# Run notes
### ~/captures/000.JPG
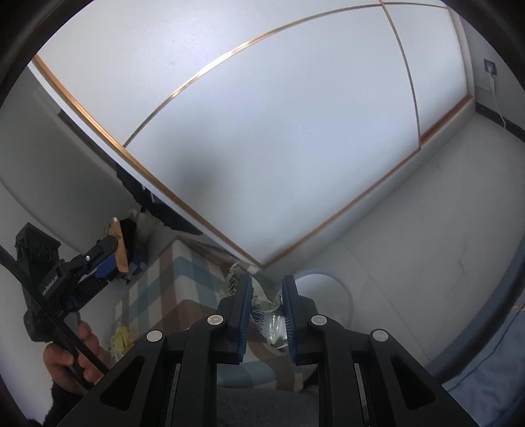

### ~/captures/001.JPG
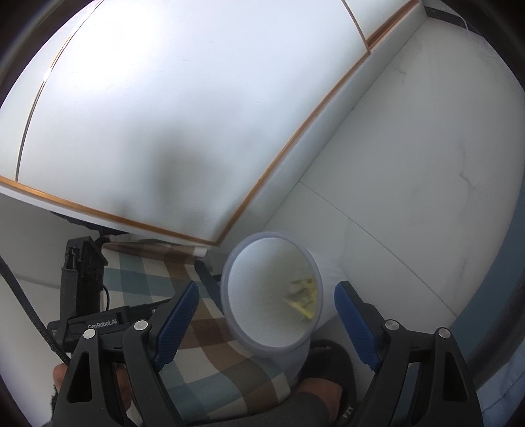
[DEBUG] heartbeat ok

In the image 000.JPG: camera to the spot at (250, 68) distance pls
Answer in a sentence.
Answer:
The scene depth at the spot at (250, 68) is 11.9in.
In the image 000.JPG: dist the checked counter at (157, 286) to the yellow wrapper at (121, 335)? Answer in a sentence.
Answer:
Between the checked counter at (157, 286) and the yellow wrapper at (121, 335), the distance is 7.4in.
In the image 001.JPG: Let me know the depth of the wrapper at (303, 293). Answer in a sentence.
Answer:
The distance from the camera to the wrapper at (303, 293) is 17.5in.
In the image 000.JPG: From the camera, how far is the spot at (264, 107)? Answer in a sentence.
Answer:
The range from the camera to the spot at (264, 107) is 14.4in.
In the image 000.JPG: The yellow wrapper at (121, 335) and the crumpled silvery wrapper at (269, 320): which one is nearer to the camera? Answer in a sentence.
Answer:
Between the crumpled silvery wrapper at (269, 320) and the yellow wrapper at (121, 335), the nearer to the camera turns out to be the crumpled silvery wrapper.
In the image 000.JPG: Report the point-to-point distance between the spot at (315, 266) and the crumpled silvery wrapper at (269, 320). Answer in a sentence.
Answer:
The spot at (315, 266) and the crumpled silvery wrapper at (269, 320) are 25.1in apart.
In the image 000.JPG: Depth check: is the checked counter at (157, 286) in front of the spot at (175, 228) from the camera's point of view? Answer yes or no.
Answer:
Yes.
